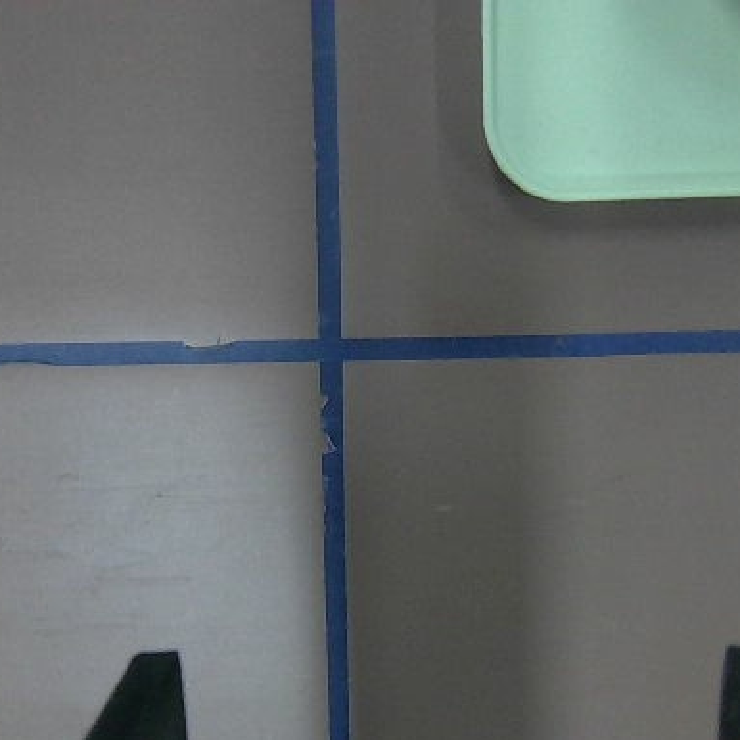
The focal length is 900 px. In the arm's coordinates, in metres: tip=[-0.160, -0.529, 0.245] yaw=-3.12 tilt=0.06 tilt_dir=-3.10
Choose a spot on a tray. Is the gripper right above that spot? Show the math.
Tray: pixel (614, 96)
Going straight down, the gripper lands at: (391, 430)
Error right in the image ≈ 0.096 m
Error up in the image ≈ 0.139 m
Image right, in the arm's axes = (cos(yaw), sin(yaw)) = (cos(-3.12), sin(-3.12)) = (-1.000, -0.022)
Image up, in the arm's axes = (-sin(yaw), cos(yaw)) = (0.022, -1.000)
Move = error right · image right + error up · image up = 0.096 · (-1.000, -0.022) + 0.139 · (0.022, -1.000) = (-0.093, -0.141) m
Goal = tip + move = (-0.160, -0.529) + (-0.093, -0.141) = (-0.253, -0.670) m
Length of the move = √((-0.093)² + (-0.141)²) = 0.169 m
Lined up (within 0.02 m)? 0.169 ≥ 0.02, so no
